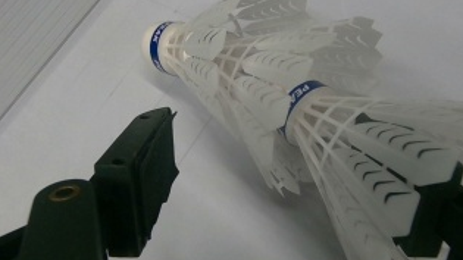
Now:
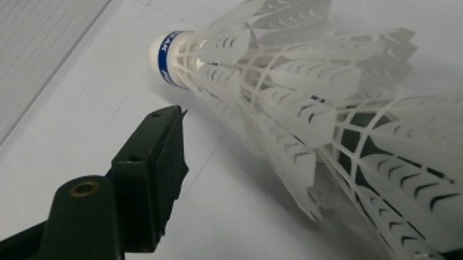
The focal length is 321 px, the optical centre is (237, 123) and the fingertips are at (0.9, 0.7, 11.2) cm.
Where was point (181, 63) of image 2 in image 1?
[170, 54]
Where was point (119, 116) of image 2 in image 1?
[113, 100]
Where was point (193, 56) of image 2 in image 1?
[180, 48]
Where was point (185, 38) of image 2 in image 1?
[175, 30]
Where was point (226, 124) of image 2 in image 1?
[209, 111]
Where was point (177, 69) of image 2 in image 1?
[167, 59]
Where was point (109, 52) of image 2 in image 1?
[104, 39]
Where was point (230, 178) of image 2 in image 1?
[212, 162]
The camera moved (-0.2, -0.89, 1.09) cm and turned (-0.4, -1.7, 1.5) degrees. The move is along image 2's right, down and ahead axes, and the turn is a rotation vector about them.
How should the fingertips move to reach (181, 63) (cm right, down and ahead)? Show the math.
Same point in image 1: (170, 54)
Lens distortion: small
Corrected for the turn = (170, 54) rotated by (0.4, 1.7, -1.5) degrees = (178, 54)
Parallax in y = 54 − 63 = -9 px, too small to triangulate
Depth by eye ≈ 12.9 cm
Right of the camera = (x − centre x) × depth / focal length = (181 − 237) × 12.9 / 321 = -2.3 cm
Down from the camera = (y − centre y) × depth / focal length = (63 − 123) × 12.9 / 321 = -2.4 cm
Offset = (right, down, depth) − fingertips = (-2.3, -2.4, 12.9) − (0.9, 0.7, 11.2) = (-3.2, -3.1, 1.7) cm
If I closed now, would that point be between the fingertips? no
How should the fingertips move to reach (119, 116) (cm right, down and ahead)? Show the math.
Same point in image 1: (113, 100)
Lens distortion: small
Corrected for the turn = (113, 100) rotated by (0.4, 1.7, -1.5) degrees = (123, 101)
Parallax in y = 101 − 116 = -15 px
Pixels from centre = 101 − 123 = -22 px
Depth = (focal length × move down − pixels from centre × move ahead) / parallax = (321 × (-0.89) − (-22) × 1.09) / (-15) = (-285.69 − (-23.98)) / (-15) = -261.71 / (-15) = 17.4 cm
Right of the camera = (x − centre x) × depth / focal length = (119 − 237) × 17.4 / 321 = -6.4 cm
Down from the camera = (y − centre y) × depth / focal length = (116 − 123) × 17.4 / 321 = -0.4 cm
Offset = (right, down, depth) − fingertips = (-6.4, -0.4, 17.4) − (0.9, 0.7, 11.2) = (-7.3, -1.1, 6.2) cm
If I closed now, would that point be between the fingertips? no
